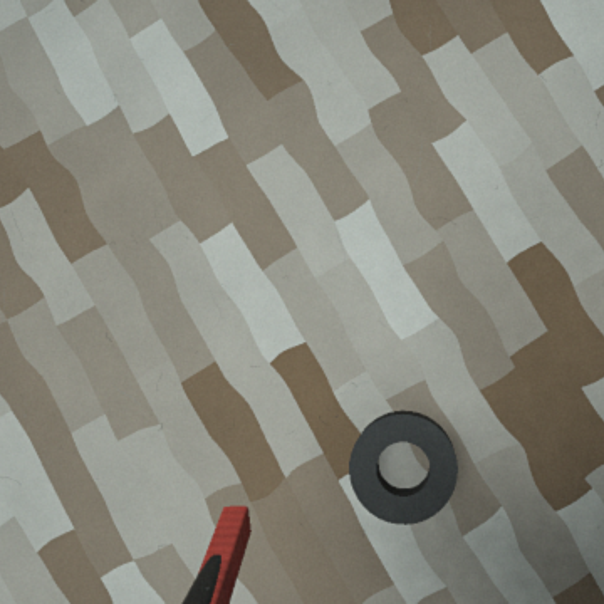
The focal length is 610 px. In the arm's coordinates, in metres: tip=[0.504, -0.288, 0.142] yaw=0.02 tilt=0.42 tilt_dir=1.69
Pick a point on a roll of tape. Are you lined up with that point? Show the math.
Roll of tape: pixel (390, 495)
Going straight down, the gripper lands at: (429, 416)
Gap right in the image ≈ -0.024 m
Gap up in the image ≈ -0.045 m
Image right, in the arm's axes = (cos(yaw), sin(yaw)) = (cos(0.02), sin(0.02)) = (1.000, 0.020)
Image up, in the arm's axes = (-sin(yaw), cos(yaw)) = (-0.020, 1.000)
Move = gap right × image right + gap up × image up = -0.024 × (1.000, 0.020) + (-0.045) × (-0.020, 1.000) = (-0.023, -0.045) m
Target = tip + move = (0.504, -0.288) + (-0.023, -0.045) = (0.481, -0.333) m
Distance to move = √((-0.023)² + (-0.045)²) = 0.051 m
Lined up (within 0.02 m)? 0.051 ≥ 0.02, so no
